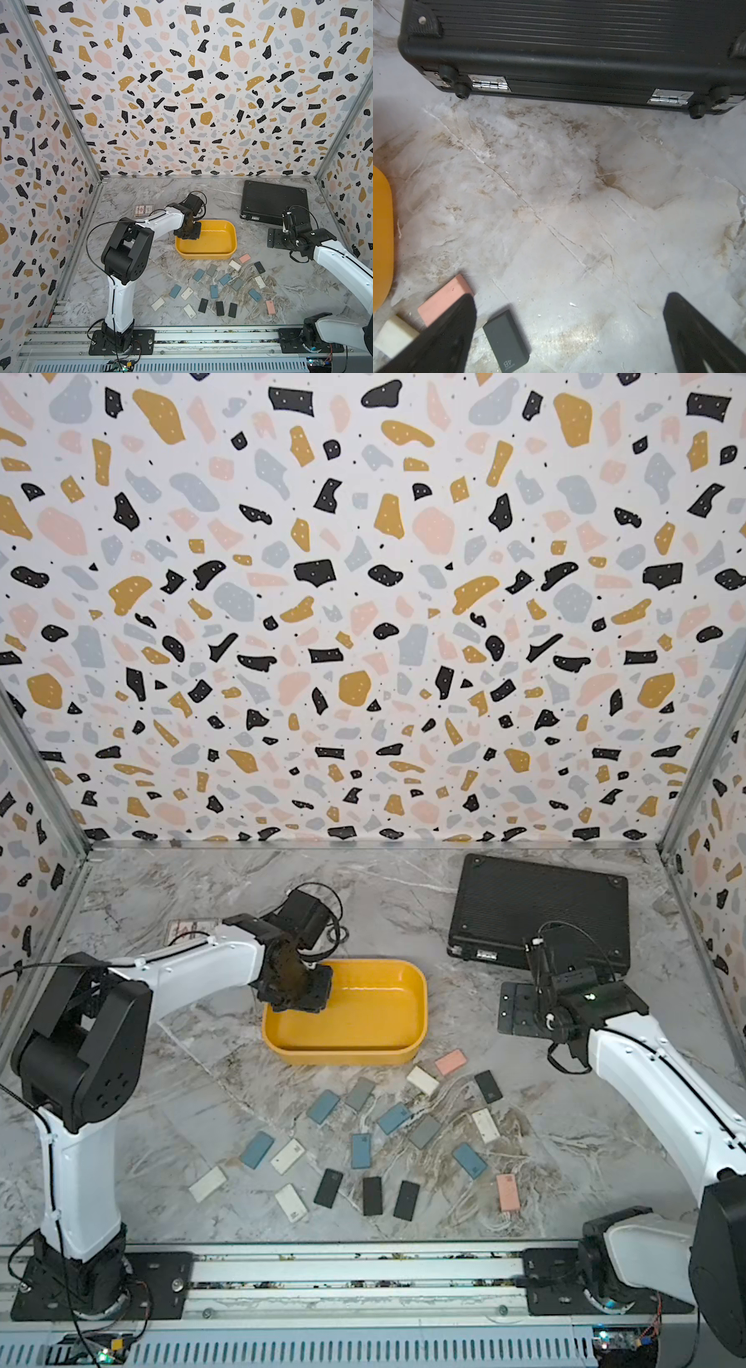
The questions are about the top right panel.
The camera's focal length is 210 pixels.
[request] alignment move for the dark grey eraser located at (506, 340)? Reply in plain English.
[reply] About 2.3 inches left and 4.4 inches down.
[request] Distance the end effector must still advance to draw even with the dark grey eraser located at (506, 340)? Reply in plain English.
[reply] Something like 1.9 inches.
